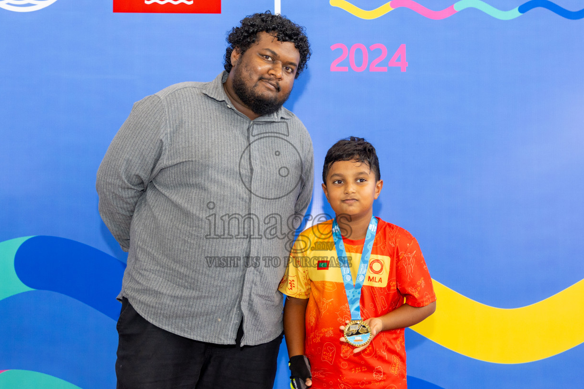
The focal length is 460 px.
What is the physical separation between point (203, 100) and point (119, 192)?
1.45ft

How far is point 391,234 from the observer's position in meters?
1.62

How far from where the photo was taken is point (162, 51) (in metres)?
2.27

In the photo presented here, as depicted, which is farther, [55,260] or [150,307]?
[55,260]

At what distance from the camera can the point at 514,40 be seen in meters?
2.37

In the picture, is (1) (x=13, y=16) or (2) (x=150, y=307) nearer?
(2) (x=150, y=307)

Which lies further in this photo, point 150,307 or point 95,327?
point 95,327

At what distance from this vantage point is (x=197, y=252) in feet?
5.04

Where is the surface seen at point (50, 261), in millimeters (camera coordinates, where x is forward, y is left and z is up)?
(2212, 1194, -330)

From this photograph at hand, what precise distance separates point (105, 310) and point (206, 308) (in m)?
0.97

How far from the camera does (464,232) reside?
7.64 ft

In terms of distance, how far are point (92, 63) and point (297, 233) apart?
4.35 ft

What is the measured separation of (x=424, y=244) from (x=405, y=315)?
84cm

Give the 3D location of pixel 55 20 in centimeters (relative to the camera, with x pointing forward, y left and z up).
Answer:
(223, 118, 86)

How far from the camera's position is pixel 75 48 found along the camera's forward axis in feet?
7.34

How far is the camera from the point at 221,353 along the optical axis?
1.58m

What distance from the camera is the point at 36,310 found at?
2202 millimetres

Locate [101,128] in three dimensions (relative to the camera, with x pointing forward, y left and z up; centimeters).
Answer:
(225, 96, 33)

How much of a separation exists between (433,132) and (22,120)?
2.06 metres

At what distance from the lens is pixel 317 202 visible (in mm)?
2313

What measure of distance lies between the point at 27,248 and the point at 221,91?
1353mm
